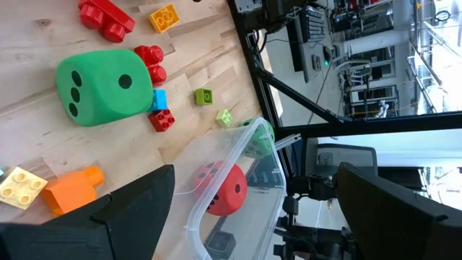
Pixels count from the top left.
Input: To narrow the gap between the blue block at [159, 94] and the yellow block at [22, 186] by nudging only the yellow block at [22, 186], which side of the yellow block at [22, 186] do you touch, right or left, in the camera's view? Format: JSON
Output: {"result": "left"}
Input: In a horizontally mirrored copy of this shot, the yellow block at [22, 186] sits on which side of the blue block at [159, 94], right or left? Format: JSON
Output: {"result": "right"}
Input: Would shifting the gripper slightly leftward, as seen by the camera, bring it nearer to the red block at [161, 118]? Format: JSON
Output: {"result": "yes"}
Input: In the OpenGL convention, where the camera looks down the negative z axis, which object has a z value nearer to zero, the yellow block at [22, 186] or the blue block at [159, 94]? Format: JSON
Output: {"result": "the yellow block"}
